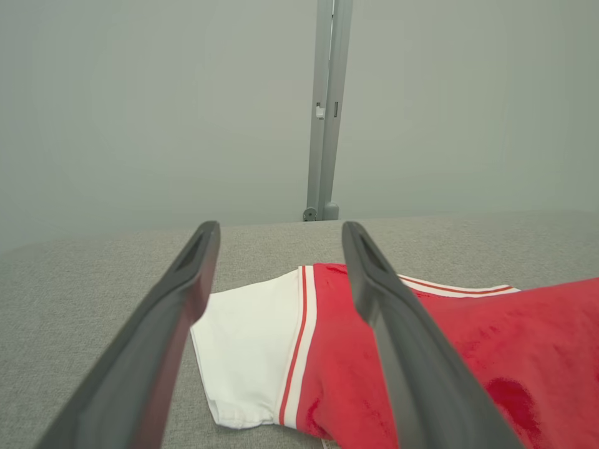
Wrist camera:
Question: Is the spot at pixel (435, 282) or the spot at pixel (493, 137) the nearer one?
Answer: the spot at pixel (435, 282)

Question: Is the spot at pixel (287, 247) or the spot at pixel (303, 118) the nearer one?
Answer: the spot at pixel (287, 247)

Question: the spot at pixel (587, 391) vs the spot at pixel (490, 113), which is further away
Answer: the spot at pixel (490, 113)

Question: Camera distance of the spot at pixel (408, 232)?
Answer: approximately 46 centimetres

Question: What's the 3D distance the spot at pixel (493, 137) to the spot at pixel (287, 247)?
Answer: approximately 71 centimetres

